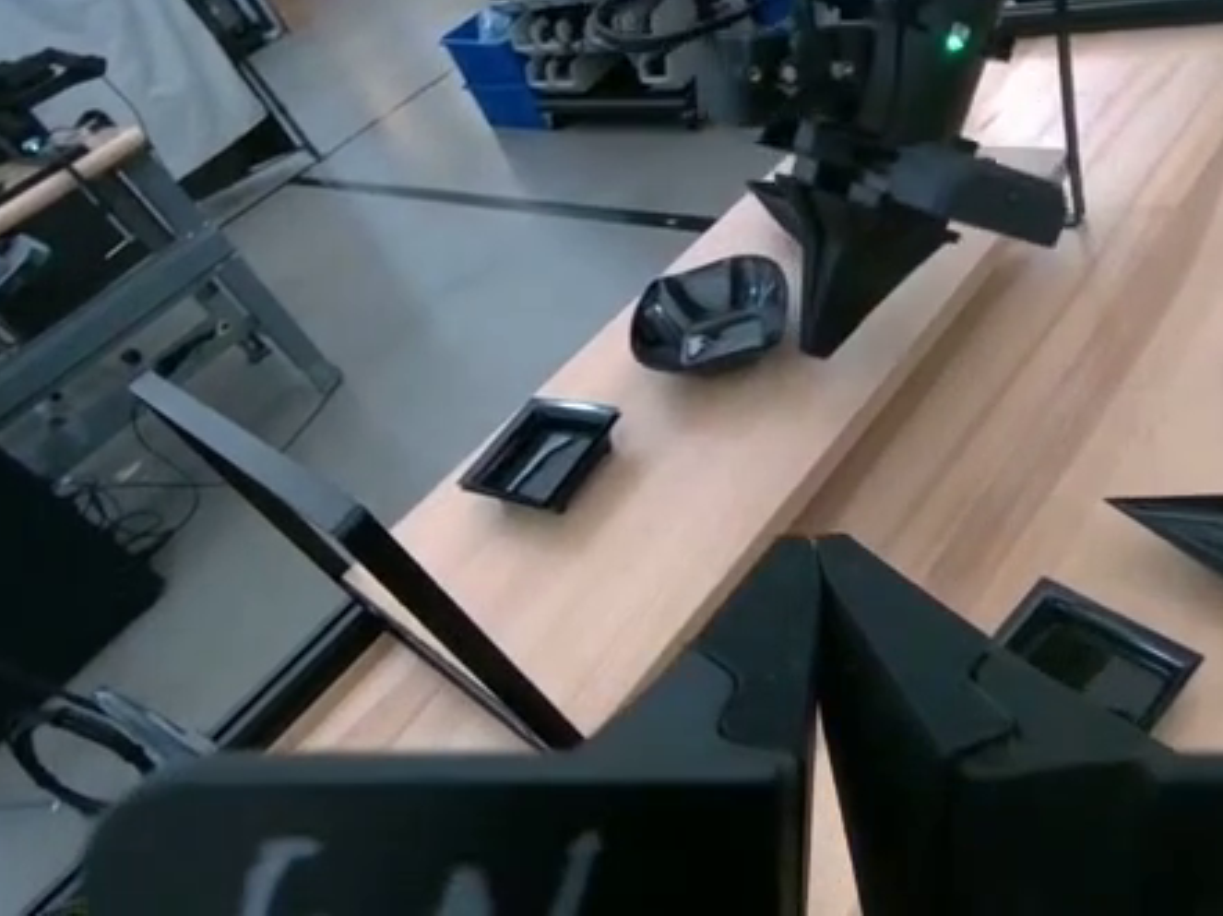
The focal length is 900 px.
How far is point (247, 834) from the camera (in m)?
0.034
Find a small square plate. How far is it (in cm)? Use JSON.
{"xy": [1066, 635], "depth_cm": 32.3}
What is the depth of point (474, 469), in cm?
45.4
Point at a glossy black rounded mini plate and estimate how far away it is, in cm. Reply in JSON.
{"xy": [709, 316], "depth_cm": 47.0}
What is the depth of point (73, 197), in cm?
221.0
